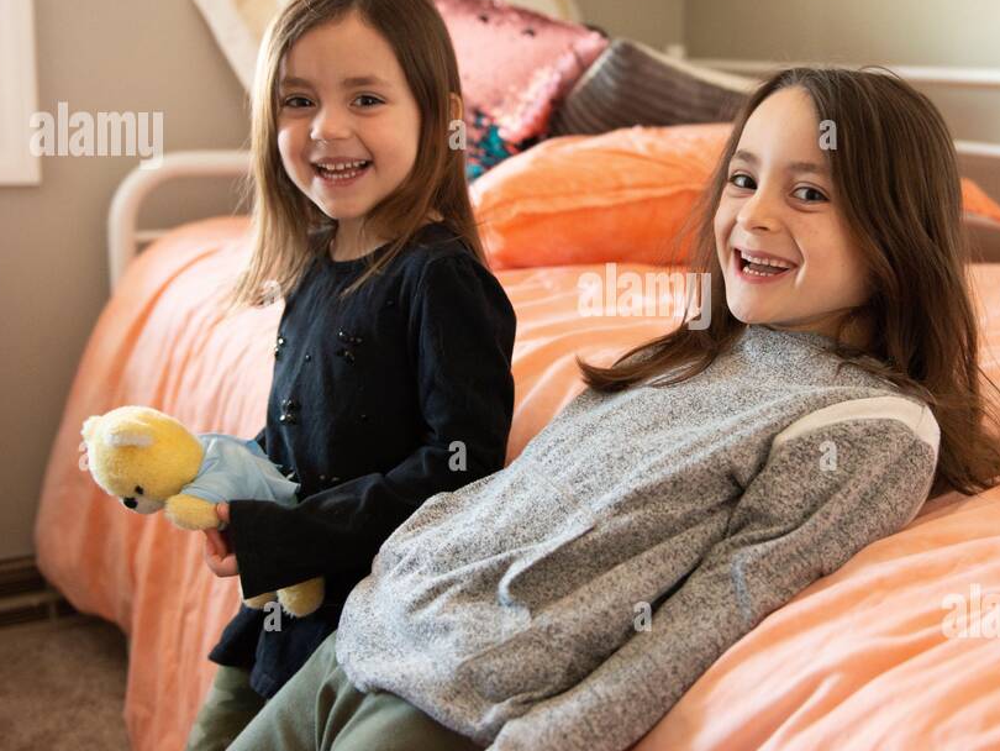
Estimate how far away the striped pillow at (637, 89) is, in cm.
221.3
